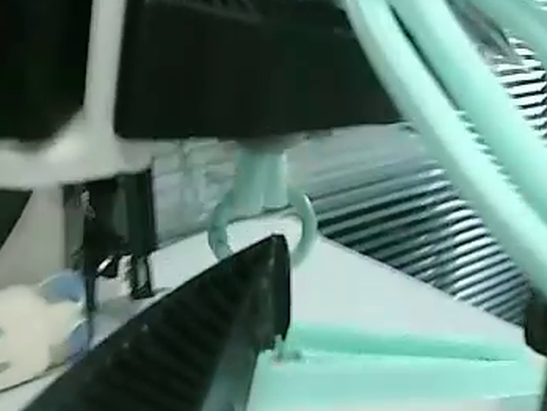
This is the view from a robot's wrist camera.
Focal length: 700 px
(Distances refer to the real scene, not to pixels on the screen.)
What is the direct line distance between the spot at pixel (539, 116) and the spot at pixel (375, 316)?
About 65.5 centimeters.
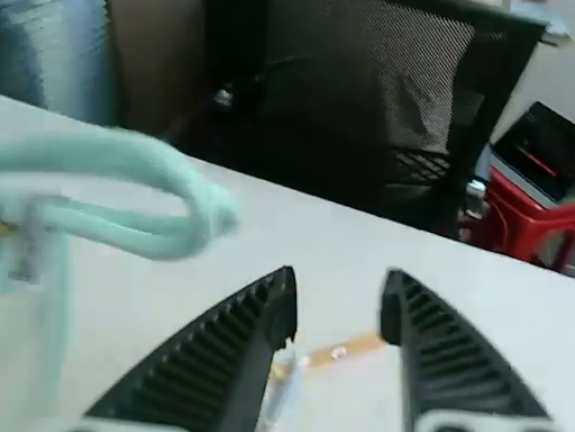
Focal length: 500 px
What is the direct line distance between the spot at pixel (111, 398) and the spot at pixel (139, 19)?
About 126.9 centimeters.
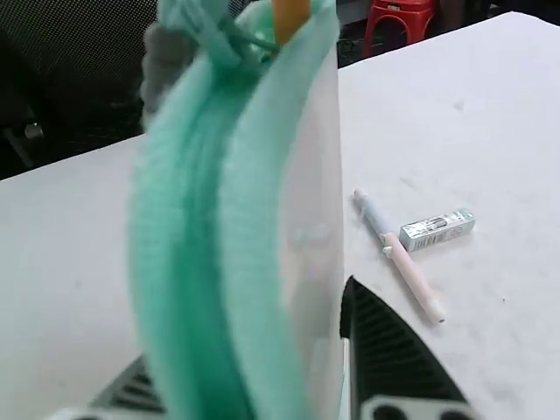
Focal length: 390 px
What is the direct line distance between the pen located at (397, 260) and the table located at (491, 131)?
About 21.5 centimeters.
